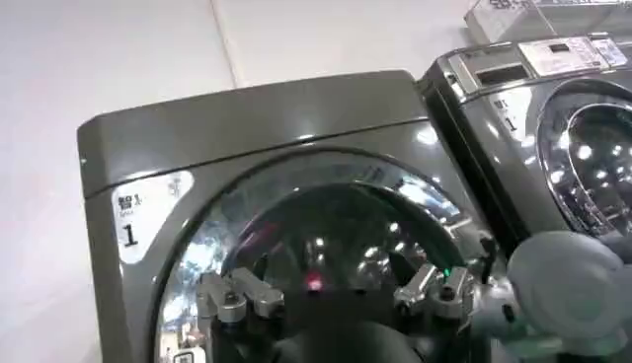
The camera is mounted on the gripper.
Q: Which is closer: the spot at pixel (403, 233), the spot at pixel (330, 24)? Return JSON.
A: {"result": "spot at pixel (403, 233)"}
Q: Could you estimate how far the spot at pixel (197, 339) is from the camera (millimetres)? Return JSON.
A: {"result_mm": 421}
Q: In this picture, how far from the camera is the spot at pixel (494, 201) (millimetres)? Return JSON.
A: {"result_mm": 709}
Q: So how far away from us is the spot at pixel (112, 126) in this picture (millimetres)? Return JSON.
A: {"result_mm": 523}
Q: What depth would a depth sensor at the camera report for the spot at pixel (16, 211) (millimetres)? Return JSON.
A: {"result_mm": 1121}
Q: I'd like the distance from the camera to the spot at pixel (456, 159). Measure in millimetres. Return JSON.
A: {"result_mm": 766}
